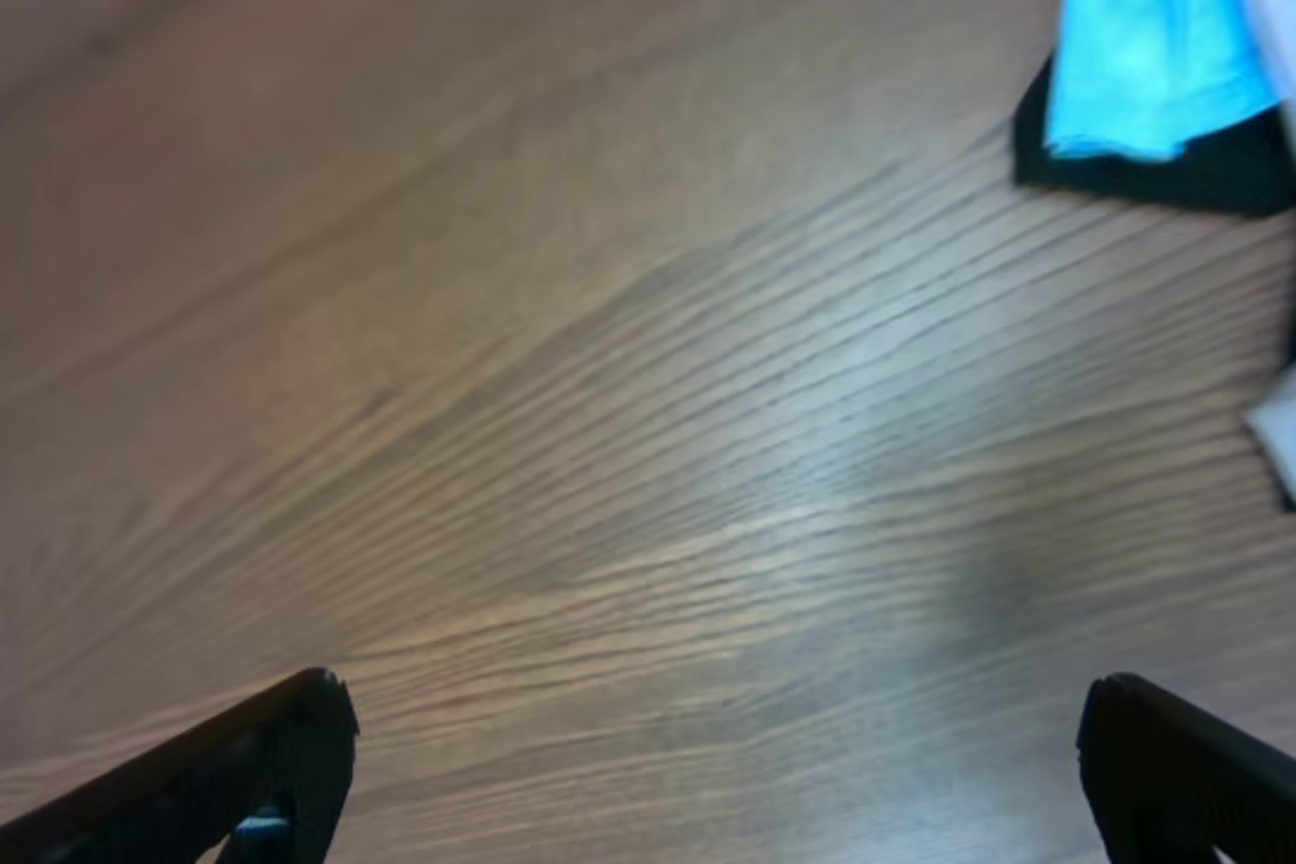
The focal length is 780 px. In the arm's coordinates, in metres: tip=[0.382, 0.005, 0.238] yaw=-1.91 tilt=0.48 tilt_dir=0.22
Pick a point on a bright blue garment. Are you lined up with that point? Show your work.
Bright blue garment: at (1162, 80)
Where the gripper would land: (870, 497)
Offset right in the image ~ 0.101 m
Offset up in the image ~ 0.150 m
Image right, in the arm's axes = (cos(yaw), sin(yaw)) = (cos(-1.91), sin(-1.91)) = (-0.333, -0.943)
Image up, in the arm's axes = (-sin(yaw), cos(yaw)) = (0.943, -0.333)
Move = offset right * image right + offset up * image up = 0.101 * (-0.333, -0.943) + 0.150 * (0.943, -0.333) = (0.108, -0.145) m
Goal = tip + move = (0.382, 0.005) + (0.108, -0.145) = (0.490, -0.140) m
Length of the move = sqrt(0.108**2 + (-0.145)**2) = 0.181 m
Lined up (within 0.02 m)? 0.181 >= 0.02, so no
